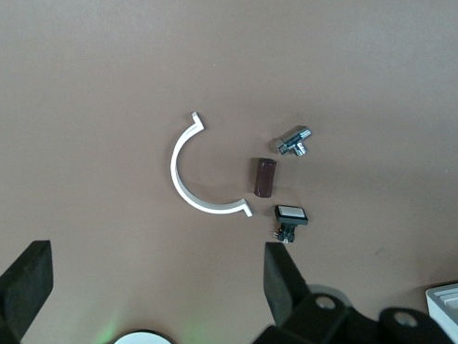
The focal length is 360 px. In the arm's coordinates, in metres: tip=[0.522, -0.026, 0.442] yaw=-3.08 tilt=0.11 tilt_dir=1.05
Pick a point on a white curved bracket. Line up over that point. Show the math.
White curved bracket: at (197, 127)
Where the gripper would land: (190, 115)
Error right in the image: about 0.012 m
Error up in the image: about -0.017 m
Image right, in the arm's axes = (cos(yaw), sin(yaw)) = (cos(-3.08), sin(-3.08)) = (-0.998, -0.062)
Image up, in the arm's axes = (-sin(yaw), cos(yaw)) = (0.062, -0.998)
Move = error right * image right + error up * image up = 0.012 * (-0.998, -0.062) + (-0.017) * (0.062, -0.998) = (-0.013, 0.016) m
Goal = tip + move = (0.522, -0.026) + (-0.013, 0.016) = (0.509, -0.010) m
Distance to move = sqrt((-0.013)^2 + 0.016^2) = 0.021 m
Lined up before the move (within 0.02 m)? 0.021 >= 0.02, so no
